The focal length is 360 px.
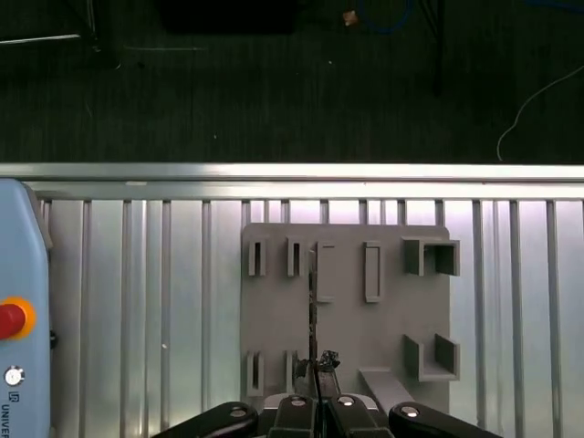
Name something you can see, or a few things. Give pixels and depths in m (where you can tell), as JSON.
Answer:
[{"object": "red button", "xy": [11, 319]}, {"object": "ram", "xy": [312, 302]}, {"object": "grey slotted fixture", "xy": [383, 338], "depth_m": 0.355}]

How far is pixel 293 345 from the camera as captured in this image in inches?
13.90

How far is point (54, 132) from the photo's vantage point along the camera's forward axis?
116.8 centimetres

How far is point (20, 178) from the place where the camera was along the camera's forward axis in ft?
1.163

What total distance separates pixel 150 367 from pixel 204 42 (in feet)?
3.672

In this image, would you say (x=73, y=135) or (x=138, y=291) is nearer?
(x=138, y=291)

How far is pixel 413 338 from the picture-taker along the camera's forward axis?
1.125ft

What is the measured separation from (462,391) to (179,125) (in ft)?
3.560

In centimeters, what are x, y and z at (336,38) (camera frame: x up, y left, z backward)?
(61.7, -15.1, -119.8)

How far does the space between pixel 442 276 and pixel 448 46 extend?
1.147 meters

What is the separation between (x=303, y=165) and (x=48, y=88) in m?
1.208

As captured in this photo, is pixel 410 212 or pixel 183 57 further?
pixel 183 57

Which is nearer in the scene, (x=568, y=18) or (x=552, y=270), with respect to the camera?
(x=552, y=270)

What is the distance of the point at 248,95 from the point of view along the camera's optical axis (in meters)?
1.178

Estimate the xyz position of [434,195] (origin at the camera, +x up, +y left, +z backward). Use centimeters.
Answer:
(2.9, -14.8, -37.0)

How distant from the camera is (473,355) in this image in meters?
0.365

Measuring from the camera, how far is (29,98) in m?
1.173

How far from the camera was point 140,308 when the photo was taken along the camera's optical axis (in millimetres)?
356
